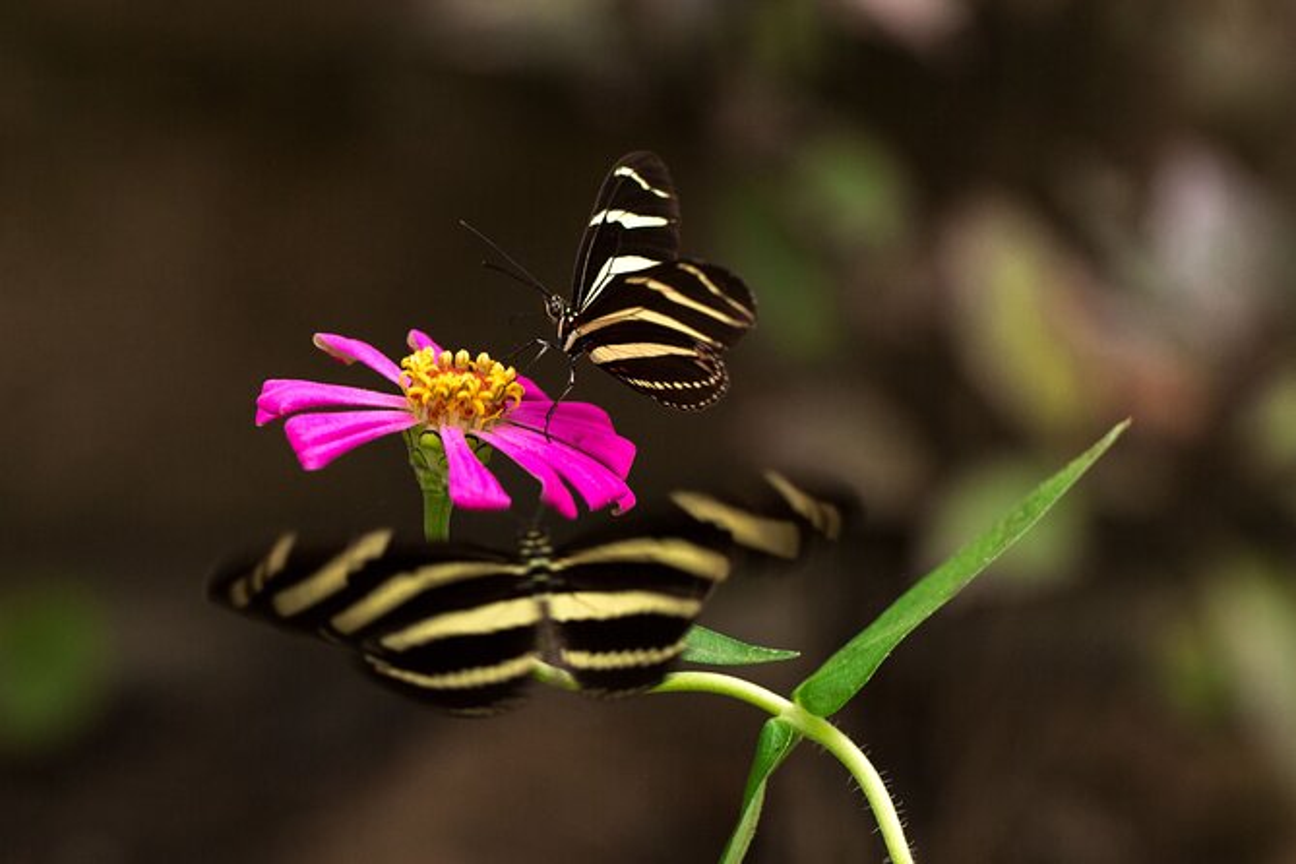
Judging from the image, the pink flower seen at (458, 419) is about 5.1 centimeters long.
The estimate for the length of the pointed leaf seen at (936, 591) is 5.8 centimeters.
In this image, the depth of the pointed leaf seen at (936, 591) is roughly 33.1 centimeters.
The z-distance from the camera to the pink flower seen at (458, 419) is 34.8 centimeters.
